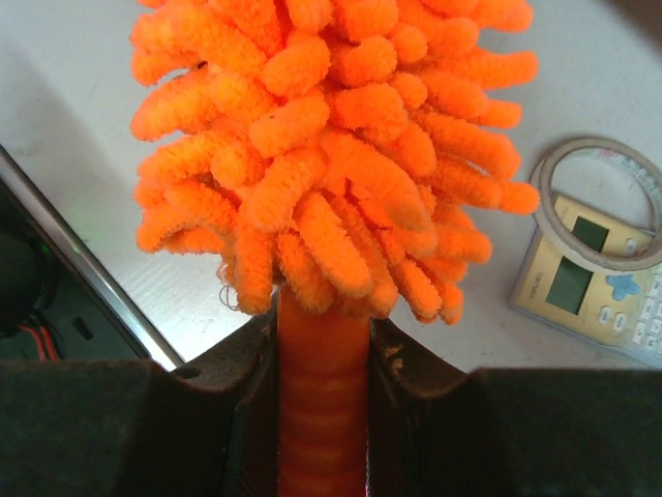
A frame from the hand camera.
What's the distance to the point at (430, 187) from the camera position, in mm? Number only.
96
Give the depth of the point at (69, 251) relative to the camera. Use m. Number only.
0.258
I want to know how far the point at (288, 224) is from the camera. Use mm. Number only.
80
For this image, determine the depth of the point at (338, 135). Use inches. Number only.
3.3
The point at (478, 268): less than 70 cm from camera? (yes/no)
Yes
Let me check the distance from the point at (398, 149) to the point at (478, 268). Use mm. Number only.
205
